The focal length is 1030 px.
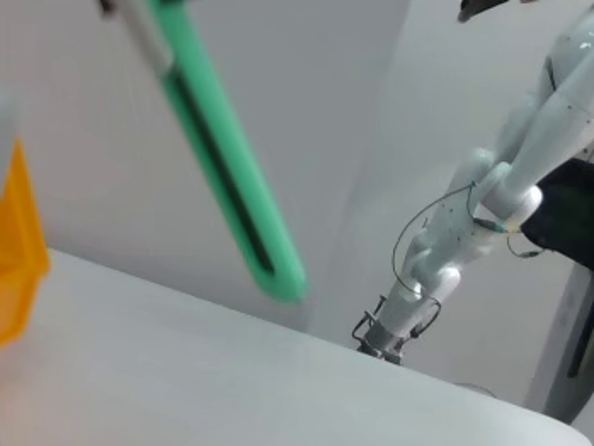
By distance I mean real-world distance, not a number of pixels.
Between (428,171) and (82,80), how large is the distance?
1814mm

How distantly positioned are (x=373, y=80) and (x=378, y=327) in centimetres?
126.7

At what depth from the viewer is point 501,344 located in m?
2.540

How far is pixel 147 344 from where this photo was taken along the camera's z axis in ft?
2.027

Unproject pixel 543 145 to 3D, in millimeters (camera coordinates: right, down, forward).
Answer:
(426, -135, 1865)

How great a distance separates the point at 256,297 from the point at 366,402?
0.188m

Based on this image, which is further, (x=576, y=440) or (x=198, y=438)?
(x=576, y=440)

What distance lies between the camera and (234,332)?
699mm

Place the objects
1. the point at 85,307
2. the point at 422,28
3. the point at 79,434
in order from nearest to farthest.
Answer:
the point at 79,434, the point at 85,307, the point at 422,28

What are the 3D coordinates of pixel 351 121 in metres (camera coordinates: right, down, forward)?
(0.041, -0.076, 0.788)

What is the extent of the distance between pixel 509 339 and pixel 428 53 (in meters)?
0.708

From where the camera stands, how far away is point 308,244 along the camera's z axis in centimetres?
80.2

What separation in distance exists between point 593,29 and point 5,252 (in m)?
1.625

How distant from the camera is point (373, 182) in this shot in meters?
2.570

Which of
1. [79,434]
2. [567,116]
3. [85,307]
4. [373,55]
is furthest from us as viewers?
[567,116]

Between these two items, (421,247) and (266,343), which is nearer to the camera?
(266,343)

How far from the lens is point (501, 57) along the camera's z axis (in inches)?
97.90

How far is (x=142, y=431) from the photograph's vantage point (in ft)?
1.618

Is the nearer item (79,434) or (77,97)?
(79,434)

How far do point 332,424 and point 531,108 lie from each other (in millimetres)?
1550

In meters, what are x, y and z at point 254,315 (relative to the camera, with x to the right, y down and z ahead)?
(-0.033, 0.073, 0.811)

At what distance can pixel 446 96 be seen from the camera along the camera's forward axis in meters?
2.514

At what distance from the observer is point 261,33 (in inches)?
30.75
